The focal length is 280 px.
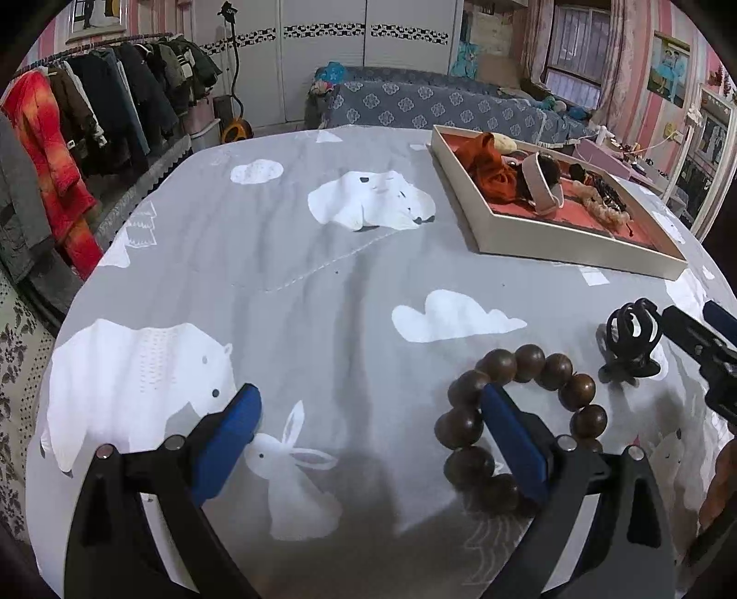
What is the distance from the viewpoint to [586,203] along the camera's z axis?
0.879 feet

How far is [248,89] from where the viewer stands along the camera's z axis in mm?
2315

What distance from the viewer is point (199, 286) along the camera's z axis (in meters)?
0.166

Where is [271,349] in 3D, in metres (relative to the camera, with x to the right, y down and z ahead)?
(-0.051, 0.025, 0.142)

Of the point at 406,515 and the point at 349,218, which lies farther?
the point at 349,218

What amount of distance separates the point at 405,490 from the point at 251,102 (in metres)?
3.599

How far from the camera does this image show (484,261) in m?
0.195

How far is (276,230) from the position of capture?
0.204m

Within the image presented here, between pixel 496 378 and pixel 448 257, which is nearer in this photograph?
pixel 496 378

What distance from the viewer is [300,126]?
2660 millimetres

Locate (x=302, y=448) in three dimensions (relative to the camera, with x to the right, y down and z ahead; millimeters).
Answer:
(-29, 65, 111)

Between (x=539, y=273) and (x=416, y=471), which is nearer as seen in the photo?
(x=416, y=471)

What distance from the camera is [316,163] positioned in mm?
281

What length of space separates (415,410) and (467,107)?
5.354 ft

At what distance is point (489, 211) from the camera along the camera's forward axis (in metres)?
0.178

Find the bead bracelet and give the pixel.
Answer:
(555, 372)

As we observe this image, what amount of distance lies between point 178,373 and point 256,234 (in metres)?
0.119

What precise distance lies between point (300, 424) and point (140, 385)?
98mm
